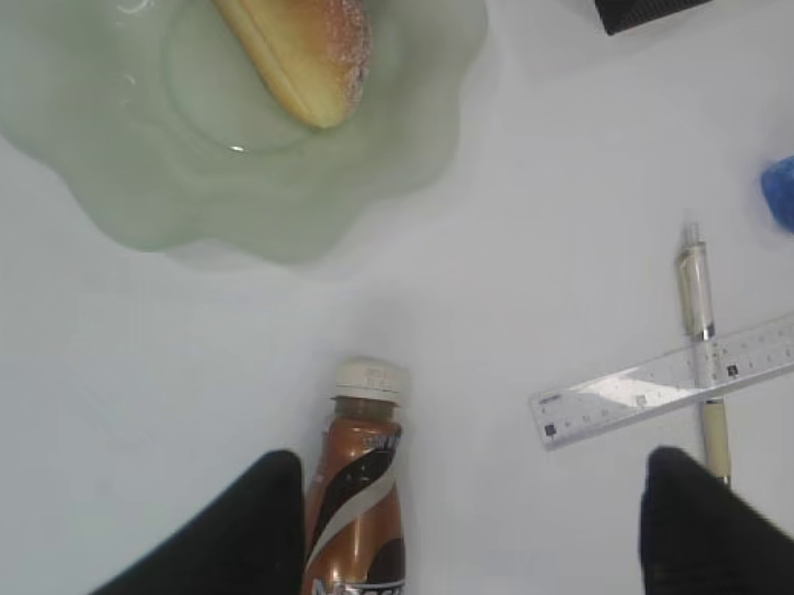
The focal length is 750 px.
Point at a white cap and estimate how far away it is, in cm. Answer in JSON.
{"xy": [361, 377], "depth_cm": 34.9}
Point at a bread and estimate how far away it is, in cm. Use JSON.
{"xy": [297, 17], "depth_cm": 33.2}
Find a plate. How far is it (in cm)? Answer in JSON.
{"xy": [120, 81], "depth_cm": 36.8}
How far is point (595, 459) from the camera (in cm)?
39.6
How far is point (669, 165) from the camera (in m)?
0.41
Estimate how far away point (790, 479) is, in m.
0.41
